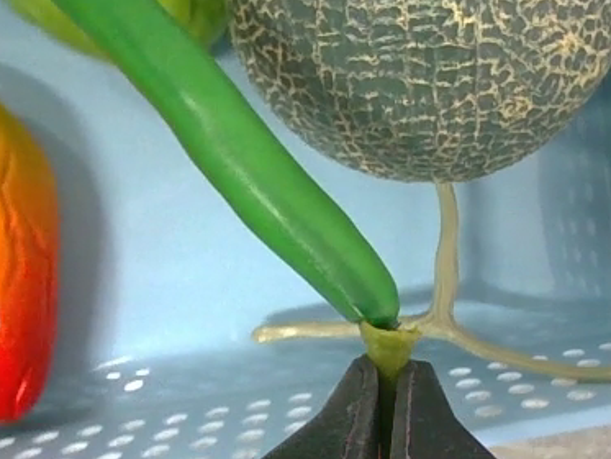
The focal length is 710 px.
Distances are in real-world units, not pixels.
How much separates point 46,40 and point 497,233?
182 millimetres

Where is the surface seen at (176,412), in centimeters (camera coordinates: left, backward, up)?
(4.4, -25.2, -6.4)

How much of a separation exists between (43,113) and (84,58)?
25 millimetres

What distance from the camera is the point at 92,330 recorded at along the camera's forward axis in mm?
283

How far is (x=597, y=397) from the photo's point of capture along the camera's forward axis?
20.5 cm

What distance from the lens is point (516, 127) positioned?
17.8 cm

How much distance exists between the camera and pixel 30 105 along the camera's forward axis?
11.15 inches

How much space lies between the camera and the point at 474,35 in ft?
0.54

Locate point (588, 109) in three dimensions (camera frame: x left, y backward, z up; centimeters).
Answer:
(-11.3, -27.4, 4.8)

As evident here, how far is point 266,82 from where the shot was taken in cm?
20.0

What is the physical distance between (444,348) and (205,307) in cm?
9.3

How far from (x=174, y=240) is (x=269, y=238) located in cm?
15.0

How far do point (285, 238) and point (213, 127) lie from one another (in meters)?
0.03

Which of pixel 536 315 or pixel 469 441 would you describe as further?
pixel 536 315

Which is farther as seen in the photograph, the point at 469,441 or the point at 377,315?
the point at 377,315

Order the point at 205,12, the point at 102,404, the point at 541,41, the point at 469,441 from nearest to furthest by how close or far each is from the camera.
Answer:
the point at 469,441
the point at 541,41
the point at 205,12
the point at 102,404

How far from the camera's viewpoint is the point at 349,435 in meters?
0.10

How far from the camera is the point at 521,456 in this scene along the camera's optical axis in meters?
0.28

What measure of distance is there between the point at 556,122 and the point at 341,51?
5.9 cm

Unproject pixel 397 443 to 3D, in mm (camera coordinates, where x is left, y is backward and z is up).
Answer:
(-13, -95, -29)

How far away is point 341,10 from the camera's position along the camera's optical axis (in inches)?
6.66

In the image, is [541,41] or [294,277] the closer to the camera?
[541,41]

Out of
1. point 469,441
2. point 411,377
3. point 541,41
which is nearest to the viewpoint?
point 469,441
